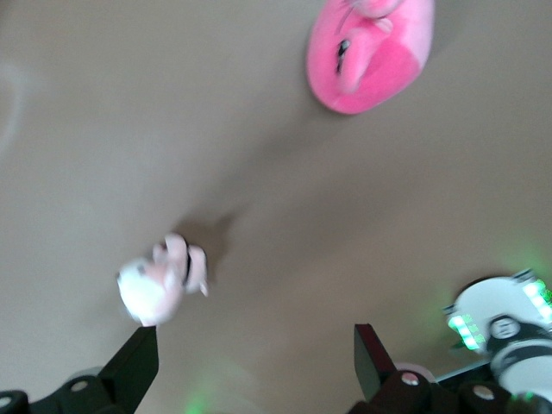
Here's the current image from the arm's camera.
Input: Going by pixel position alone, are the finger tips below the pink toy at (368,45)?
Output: Yes.
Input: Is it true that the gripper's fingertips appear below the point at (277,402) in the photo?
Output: No.
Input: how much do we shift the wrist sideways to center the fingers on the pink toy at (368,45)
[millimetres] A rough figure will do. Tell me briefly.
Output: Probably 109mm right.
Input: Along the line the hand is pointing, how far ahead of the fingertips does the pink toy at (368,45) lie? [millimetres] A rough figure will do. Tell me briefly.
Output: Still 213mm.
